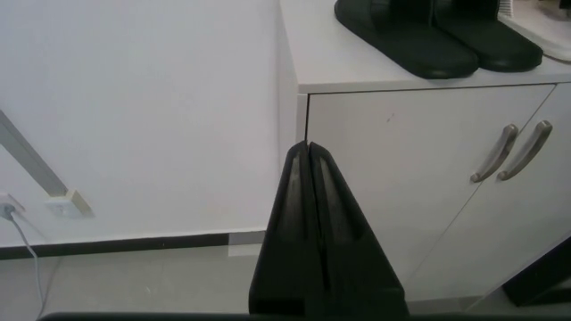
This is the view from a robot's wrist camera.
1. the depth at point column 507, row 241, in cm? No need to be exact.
48 cm
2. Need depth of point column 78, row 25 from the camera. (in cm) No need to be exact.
43 cm
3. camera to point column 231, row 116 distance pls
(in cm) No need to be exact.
56 cm
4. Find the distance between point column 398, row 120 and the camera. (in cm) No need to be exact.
27 cm
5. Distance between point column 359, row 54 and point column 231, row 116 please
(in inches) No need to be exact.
13 in
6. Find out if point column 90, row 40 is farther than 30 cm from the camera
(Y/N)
Y
